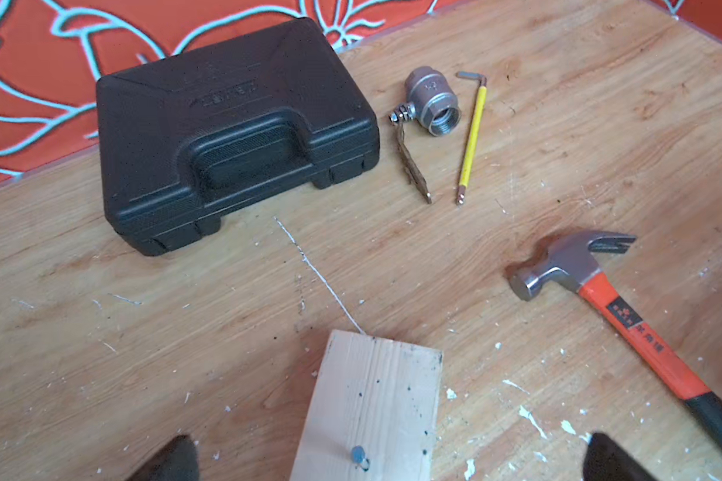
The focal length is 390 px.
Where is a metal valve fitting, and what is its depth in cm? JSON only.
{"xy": [430, 105], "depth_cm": 39.0}
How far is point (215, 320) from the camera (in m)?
0.32
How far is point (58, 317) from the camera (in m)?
0.33
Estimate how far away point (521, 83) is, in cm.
45.7
